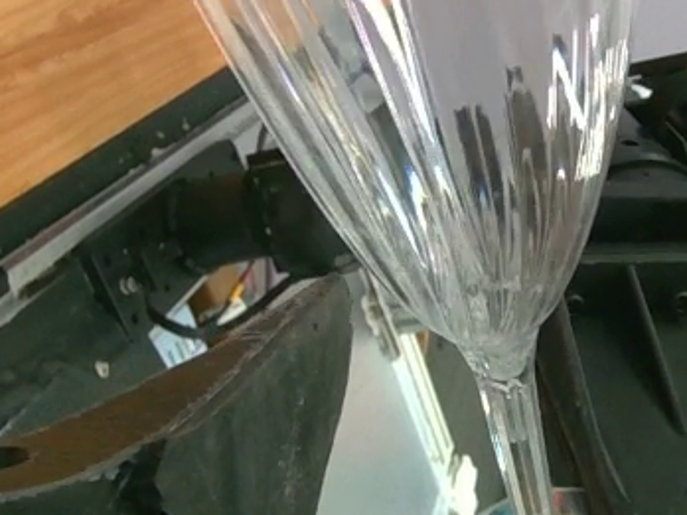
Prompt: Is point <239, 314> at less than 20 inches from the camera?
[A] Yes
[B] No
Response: B

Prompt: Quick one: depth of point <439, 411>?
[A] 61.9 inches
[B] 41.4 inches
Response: B

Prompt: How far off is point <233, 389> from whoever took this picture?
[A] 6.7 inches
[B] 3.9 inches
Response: B

